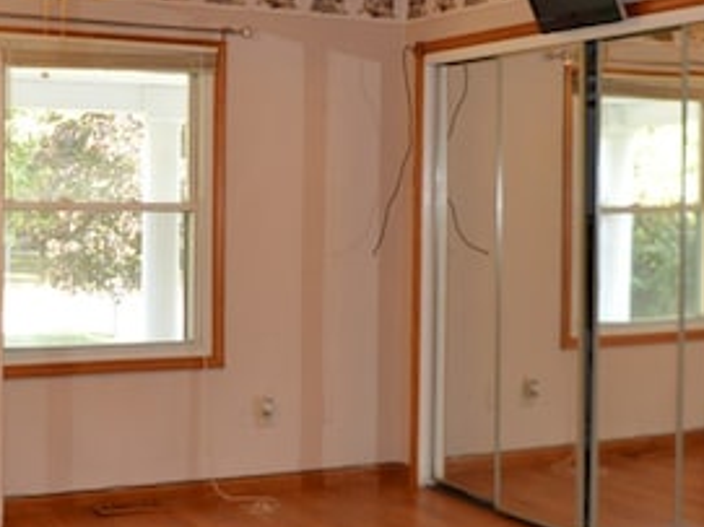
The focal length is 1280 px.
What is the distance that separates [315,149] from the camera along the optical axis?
6138 mm

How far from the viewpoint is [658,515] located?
4.79m

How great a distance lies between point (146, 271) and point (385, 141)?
4.36 ft

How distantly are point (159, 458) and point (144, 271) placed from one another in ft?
2.79

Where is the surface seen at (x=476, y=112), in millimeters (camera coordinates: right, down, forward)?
(576, -694, 5861)

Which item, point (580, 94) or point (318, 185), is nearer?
point (580, 94)

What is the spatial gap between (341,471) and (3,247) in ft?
6.40

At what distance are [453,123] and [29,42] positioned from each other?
193 centimetres

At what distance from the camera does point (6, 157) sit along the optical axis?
5590mm

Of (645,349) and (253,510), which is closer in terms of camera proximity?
(645,349)

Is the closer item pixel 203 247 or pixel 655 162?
pixel 655 162

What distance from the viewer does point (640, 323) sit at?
487 centimetres

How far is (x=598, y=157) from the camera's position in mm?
5090

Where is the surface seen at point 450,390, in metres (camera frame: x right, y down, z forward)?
(0.47, 0.61, 6.11)

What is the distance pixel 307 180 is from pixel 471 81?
0.91 metres

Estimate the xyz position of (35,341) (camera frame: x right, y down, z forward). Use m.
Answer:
(-1.37, 0.34, 5.70)

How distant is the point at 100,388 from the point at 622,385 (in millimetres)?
2298

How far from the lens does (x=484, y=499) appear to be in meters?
5.83

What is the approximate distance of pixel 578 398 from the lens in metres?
5.23

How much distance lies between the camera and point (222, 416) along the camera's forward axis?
601 cm

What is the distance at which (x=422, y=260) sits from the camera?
20.1ft
